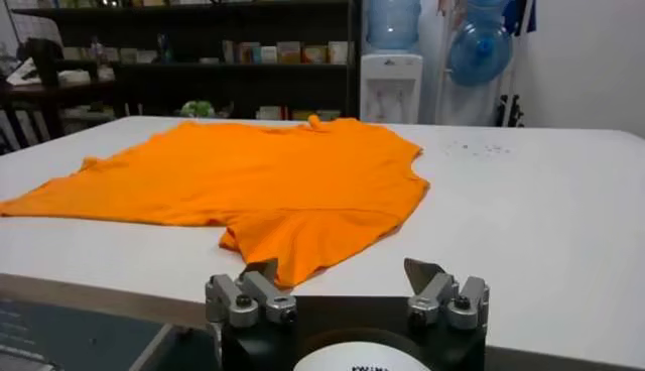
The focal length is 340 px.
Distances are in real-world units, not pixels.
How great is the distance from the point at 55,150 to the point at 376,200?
64.7 cm

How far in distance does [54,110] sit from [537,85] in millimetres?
2474

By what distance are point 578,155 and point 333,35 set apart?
64.99 inches

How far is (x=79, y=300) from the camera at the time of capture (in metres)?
0.306

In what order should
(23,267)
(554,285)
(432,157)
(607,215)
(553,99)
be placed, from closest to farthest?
(554,285), (23,267), (607,215), (432,157), (553,99)

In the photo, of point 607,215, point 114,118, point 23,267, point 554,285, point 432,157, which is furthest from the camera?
point 114,118

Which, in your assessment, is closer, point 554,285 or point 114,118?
point 554,285

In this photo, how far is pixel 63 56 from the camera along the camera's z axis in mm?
2363

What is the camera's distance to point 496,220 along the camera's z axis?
381mm

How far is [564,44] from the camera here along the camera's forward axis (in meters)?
1.705

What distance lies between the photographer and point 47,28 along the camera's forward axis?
2.312m

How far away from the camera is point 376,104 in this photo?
5.555ft

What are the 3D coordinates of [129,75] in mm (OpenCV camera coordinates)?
(-1229, -712, 2069)

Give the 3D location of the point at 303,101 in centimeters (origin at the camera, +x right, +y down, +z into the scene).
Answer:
(-14.0, -55.2, 210.1)

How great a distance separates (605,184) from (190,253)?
0.541 metres

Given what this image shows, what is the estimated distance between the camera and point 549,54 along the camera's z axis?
1.737 metres

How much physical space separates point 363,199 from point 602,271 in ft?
0.815

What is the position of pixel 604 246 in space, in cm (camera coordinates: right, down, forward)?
(27.8, 5.7, 33.1)

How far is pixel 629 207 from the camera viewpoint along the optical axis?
1.316ft

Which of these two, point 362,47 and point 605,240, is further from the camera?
point 362,47

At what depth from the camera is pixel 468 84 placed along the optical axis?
1638 mm

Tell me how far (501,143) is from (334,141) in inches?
12.59

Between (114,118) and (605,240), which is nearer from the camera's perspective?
(605,240)
